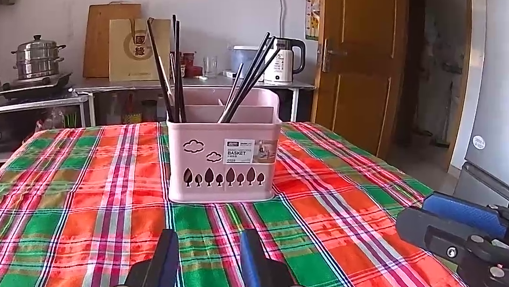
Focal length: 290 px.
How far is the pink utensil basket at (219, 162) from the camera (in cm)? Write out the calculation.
Actual size ≈ 13.9 cm
Edges: (169, 145), (277, 145)
Apparent size = 277 - 169 = 108 px
Depth = focal length · actual size / apparent size = 290 · 13.9 / 108 = 37.3 cm
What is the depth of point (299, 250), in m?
0.298
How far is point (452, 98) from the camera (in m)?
2.837
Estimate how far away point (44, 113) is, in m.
1.260
